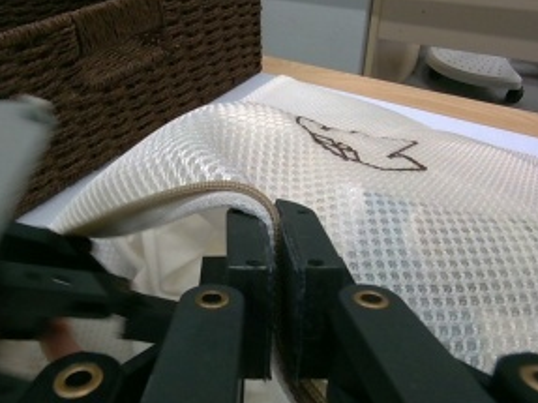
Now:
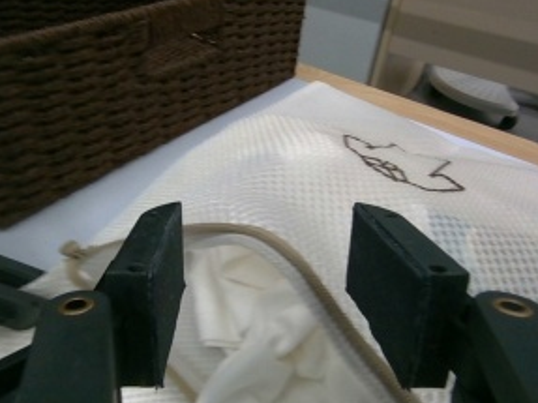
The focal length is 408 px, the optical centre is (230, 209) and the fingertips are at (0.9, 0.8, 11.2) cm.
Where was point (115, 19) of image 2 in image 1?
[34, 30]
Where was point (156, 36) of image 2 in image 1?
[87, 43]
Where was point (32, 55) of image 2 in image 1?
out of view
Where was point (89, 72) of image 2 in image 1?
[14, 88]
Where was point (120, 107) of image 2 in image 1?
[59, 122]
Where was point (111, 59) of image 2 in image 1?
[38, 71]
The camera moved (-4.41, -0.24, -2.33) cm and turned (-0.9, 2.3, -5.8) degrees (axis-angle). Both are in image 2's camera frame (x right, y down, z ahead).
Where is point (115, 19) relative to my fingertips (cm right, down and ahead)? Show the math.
Same point in image 1: (34, 30)
Lens distortion: small
Without the rotation = (34, 30) rotated by (0.9, -2.3, 5.8) degrees = (32, -2)
Parallax in x = 32 - 115 = -83 px
Pixels from centre = 32 - 230 = -198 px
Depth = (focal length · move right - pixels from centre · move ahead) / parallax = (408 · (-4.41) - (-198) · (-2.33)) / (-83) = (-1799.28 - 461.34) / (-83) = -2260.62 / (-83) = 27.2 cm
Right of the camera = (x - centre x) · depth / focal length = (115 - 230) · 27.2 / 408 = -7.7 cm
Down from the camera = (y - centre y) · depth / focal length = (19 - 209) · 27.2 / 408 = -12.7 cm
Offset = (right, down, depth) - fingertips = (-7.7, -12.7, 27.2) - (0.9, 0.8, 11.2) = (-8.6, -13.5, 16.0) cm
If I closed now, would that point be between the fingertips? no
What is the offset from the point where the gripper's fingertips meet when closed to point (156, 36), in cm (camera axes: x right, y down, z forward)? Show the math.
Same point in image 1: (87, 43)
Lens distortion: small
Without the rotation = (87, 43) rotated by (0.9, -2.3, 5.8) degrees = (86, 18)
Parallax in x = 86 - 156 = -70 px
Pixels from centre = 86 - 230 = -144 px
Depth = (focal length · move right - pixels from centre · move ahead) / parallax = (408 · (-4.41) - (-144) · (-2.33)) / (-70) = (-1799.28 - 335.52) / (-70) = -2134.8 / (-70) = 30.5 cm
Right of the camera = (x - centre x) · depth / focal length = (156 - 230) · 30.5 / 408 = -5.5 cm
Down from the camera = (y - centre y) · depth / focal length = (36 - 209) · 30.5 / 408 = -12.9 cm
Offset = (right, down, depth) - fingertips = (-5.5, -12.9, 30.5) - (0.9, 0.8, 11.2) = (-6.4, -13.7, 19.3) cm
If I closed now, would that point be between the fingertips? no
